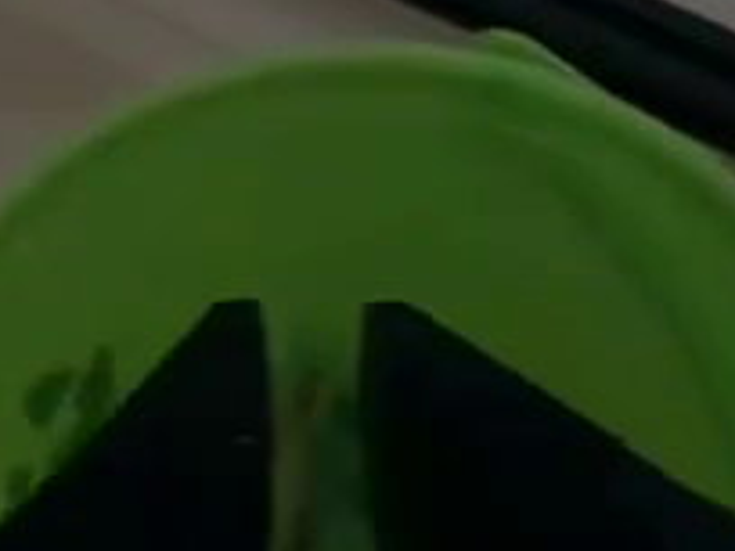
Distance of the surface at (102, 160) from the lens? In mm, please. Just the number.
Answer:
164
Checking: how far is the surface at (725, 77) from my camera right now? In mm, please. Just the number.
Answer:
288
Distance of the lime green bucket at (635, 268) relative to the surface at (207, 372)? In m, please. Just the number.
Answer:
0.103
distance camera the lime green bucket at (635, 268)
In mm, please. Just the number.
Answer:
177
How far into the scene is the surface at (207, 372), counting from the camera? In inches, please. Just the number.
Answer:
3.5
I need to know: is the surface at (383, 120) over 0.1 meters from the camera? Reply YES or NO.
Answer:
YES
